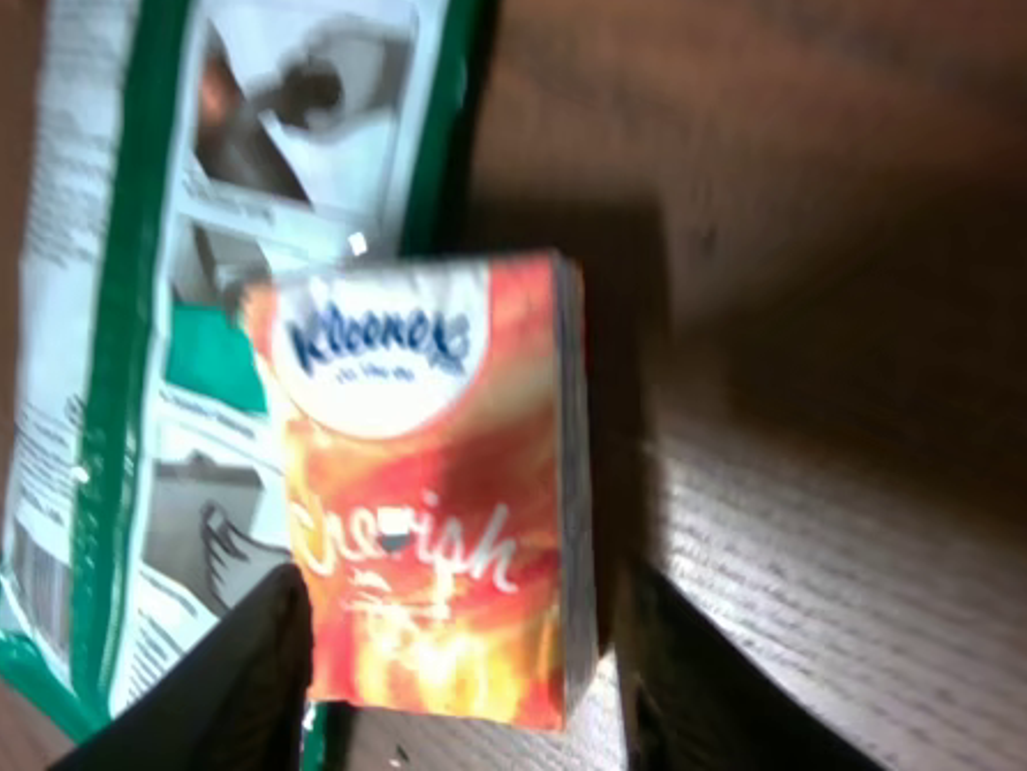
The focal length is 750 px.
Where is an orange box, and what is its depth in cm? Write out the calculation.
Pixel: (417, 355)
Edge pixels: (411, 264), (434, 713)
Apparent span = √((434 - 411)² + (713 - 264)²) = 450 px
Actual span ≈ 7.0 cm
Depth = focal length × actual span / apparent span = 750 × 7.0 / 450 = 11.7 cm
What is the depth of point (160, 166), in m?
0.167
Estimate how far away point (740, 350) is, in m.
0.117
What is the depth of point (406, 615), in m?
0.113
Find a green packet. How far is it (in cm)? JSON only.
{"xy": [254, 81], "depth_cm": 15.1}
